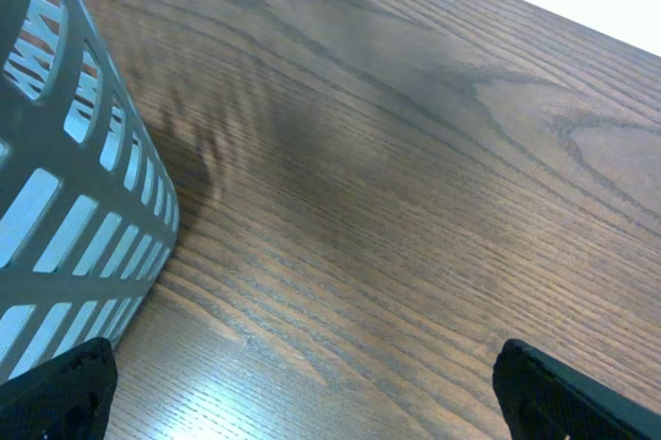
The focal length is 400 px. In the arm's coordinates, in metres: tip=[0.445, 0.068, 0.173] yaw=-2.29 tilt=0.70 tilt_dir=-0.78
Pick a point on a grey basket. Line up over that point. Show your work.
Grey basket: at (44, 207)
Where the gripper would land: (286, 335)
Offset right in the image ~ -0.065 m
Offset up in the image ~ 0.036 m
Image right, in the arm's axes = (cos(yaw), sin(yaw)) = (cos(-2.29), sin(-2.29)) = (-0.659, -0.752)
Image up, in the arm's axes = (-sin(yaw), cos(yaw)) = (0.752, -0.659)
Move = offset right * image right + offset up * image up = -0.065 * (-0.659, -0.752) + 0.036 * (0.752, -0.659) = (0.070, 0.025) m
Target = tip + move = (0.445, 0.068) + (0.070, 0.025) = (0.515, 0.093) m
Length of the move = sqrt(0.070**2 + 0.025**2) = 0.074 m
Already lined up (within 0.02 m)? 0.074 >= 0.02, so no
